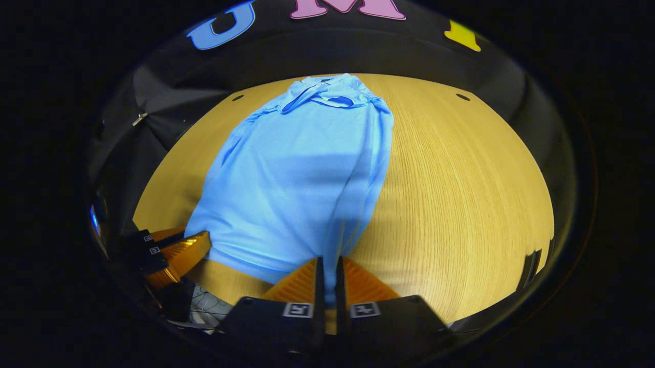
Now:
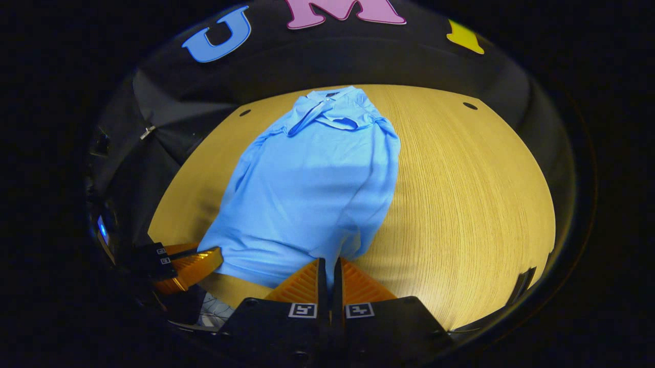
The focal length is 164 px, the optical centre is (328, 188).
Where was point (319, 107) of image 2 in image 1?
[314, 88]
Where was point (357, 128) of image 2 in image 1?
[352, 105]
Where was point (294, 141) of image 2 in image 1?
[288, 117]
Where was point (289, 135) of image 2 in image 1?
[283, 112]
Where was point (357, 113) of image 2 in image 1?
[353, 94]
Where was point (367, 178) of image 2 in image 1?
[364, 148]
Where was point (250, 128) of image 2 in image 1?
[241, 112]
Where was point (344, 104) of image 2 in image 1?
[339, 87]
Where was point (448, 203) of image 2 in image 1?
[447, 174]
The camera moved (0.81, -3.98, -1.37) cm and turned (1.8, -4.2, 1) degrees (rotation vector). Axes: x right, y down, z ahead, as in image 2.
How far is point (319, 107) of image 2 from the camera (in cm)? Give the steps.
Same point in image 1: (314, 88)
Lens distortion: too large to triangulate
Depth by eye ≈ 33.9 cm
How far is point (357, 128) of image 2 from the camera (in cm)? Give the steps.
Same point in image 1: (352, 105)
Lens distortion: too large to triangulate
Depth by eye ≈ 29.0 cm
